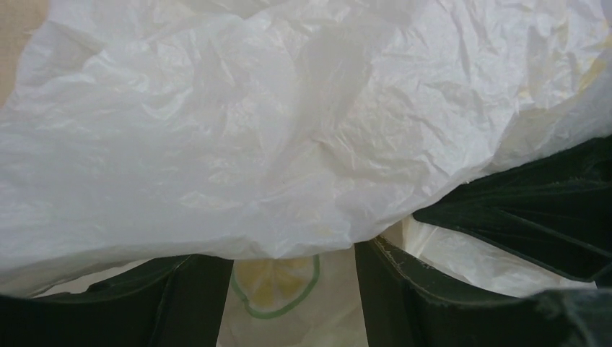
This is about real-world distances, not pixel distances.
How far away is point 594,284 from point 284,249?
130mm

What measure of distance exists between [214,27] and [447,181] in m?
0.10

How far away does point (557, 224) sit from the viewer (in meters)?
0.13

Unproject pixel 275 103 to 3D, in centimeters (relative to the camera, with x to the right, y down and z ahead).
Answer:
(-1.2, -2.5, 10.7)

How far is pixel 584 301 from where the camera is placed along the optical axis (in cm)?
3.3

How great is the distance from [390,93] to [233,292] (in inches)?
5.08

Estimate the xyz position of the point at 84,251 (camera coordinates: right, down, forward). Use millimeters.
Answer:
(-68, 22, 92)

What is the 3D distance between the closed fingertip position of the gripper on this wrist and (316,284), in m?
0.04

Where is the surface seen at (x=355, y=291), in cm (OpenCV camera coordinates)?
(2.4, 6.2, 16.7)

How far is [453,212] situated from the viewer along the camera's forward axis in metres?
0.15

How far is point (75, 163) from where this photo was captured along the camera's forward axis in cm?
9.7

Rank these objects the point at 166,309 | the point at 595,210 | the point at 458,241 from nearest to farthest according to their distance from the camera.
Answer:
the point at 166,309 < the point at 595,210 < the point at 458,241

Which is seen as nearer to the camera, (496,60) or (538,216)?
(496,60)

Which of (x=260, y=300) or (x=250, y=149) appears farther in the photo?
(x=260, y=300)

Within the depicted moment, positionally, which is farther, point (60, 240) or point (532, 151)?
point (532, 151)

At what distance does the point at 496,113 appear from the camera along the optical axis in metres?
0.11

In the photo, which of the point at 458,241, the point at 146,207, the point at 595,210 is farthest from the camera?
the point at 458,241

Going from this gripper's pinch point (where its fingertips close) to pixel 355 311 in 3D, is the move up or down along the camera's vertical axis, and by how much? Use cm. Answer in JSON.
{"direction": "down", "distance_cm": 4.9}

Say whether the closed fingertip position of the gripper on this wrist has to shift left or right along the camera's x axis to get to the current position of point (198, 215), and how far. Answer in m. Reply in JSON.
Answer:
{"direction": "left", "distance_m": 0.028}

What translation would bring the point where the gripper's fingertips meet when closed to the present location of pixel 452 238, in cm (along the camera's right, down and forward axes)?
(8.2, 0.8, 1.2)

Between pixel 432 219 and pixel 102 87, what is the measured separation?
0.497 feet

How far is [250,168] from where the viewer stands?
0.10 m

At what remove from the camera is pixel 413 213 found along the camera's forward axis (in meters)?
0.16

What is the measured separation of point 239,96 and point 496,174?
0.11 m

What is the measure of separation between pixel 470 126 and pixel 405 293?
0.222 feet

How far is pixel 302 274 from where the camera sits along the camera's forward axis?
0.17 metres

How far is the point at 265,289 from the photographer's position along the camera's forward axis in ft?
0.55
